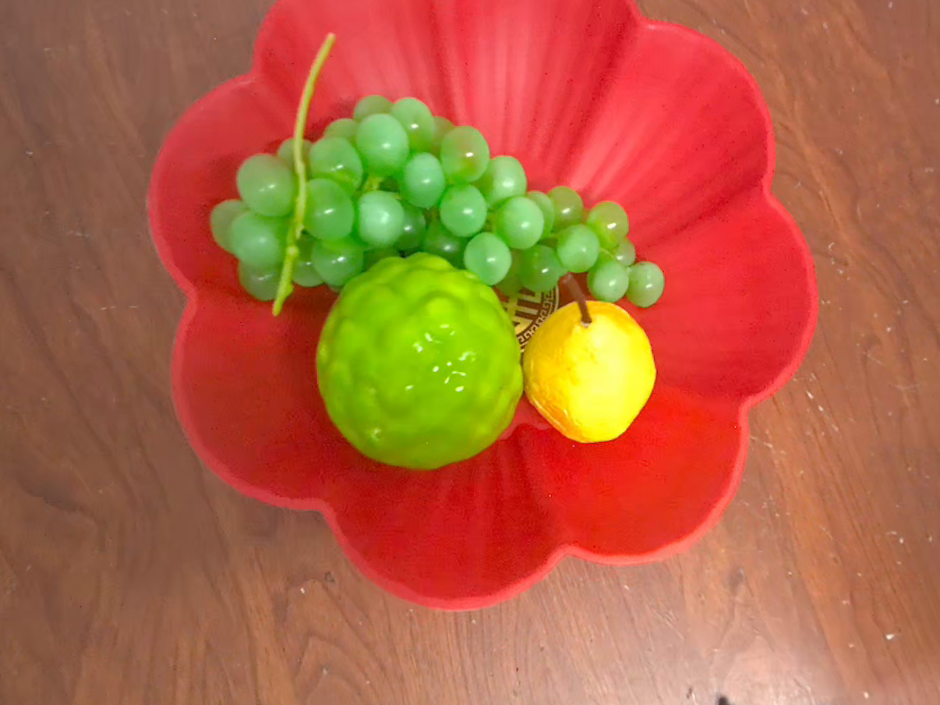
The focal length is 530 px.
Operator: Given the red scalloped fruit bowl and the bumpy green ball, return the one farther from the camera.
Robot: the red scalloped fruit bowl
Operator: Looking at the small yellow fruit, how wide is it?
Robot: approx. 5.5 cm
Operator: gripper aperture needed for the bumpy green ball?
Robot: approx. 7.4 cm
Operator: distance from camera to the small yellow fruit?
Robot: approx. 20.2 cm
